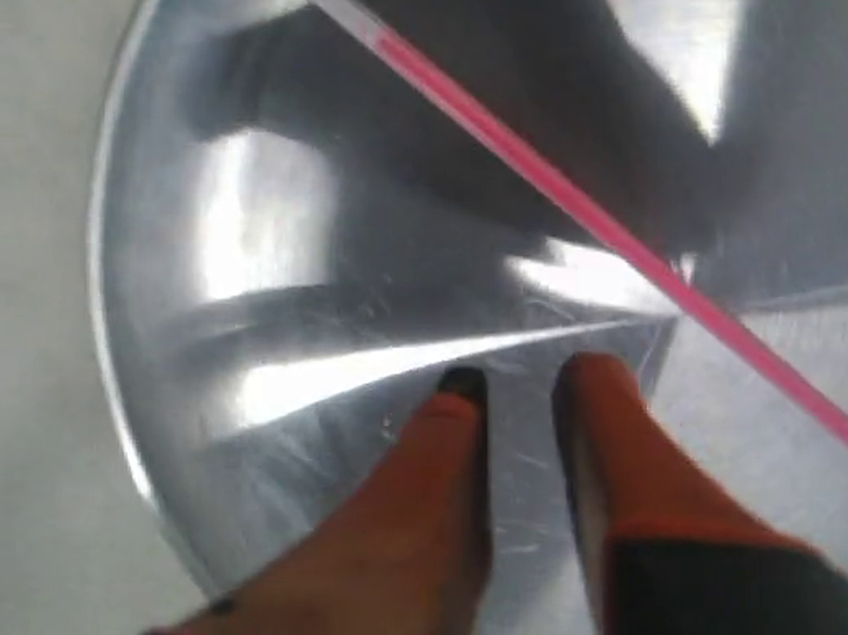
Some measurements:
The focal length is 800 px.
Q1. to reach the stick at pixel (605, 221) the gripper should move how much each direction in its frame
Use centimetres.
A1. Right: 1.8 cm; up: 0.8 cm; forward: 6.7 cm

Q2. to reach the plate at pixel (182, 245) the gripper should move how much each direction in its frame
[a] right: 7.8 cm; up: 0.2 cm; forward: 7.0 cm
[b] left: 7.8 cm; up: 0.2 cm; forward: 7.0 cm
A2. [b]

